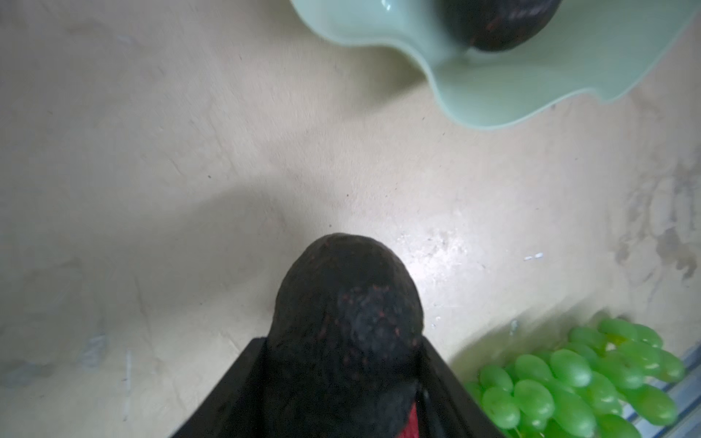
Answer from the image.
How far is the point at <456, 60> away from the point at <384, 368>?
A: 17 cm
B: 30 cm
A
How far is the point at <603, 56> away from the point at <471, 181>?
A: 83 cm
B: 38 cm
C: 8 cm
D: 17 cm
C
How far is the point at <408, 216> away from the point at <208, 398>?
A: 28 cm
B: 13 cm
B
Between the point at <384, 368> and the point at <408, 216>, which is nearer the lens?
A: the point at <384, 368>
B: the point at <408, 216>
A
Estimate the camera's range to the point at <208, 398>.
A: 13 cm
B: 6 cm
C: 26 cm
B
Please tell me the depth of the point at <471, 181> as seen from the camera.
A: 17 cm
B: 9 cm
A
Find the depth of the point at <219, 205>.
A: 5 cm
B: 10 cm
C: 7 cm
D: 14 cm
D
How far off is the point at <456, 60> from whoever took this picture?
A: 9 cm
B: 15 cm
C: 28 cm
D: 50 cm
B
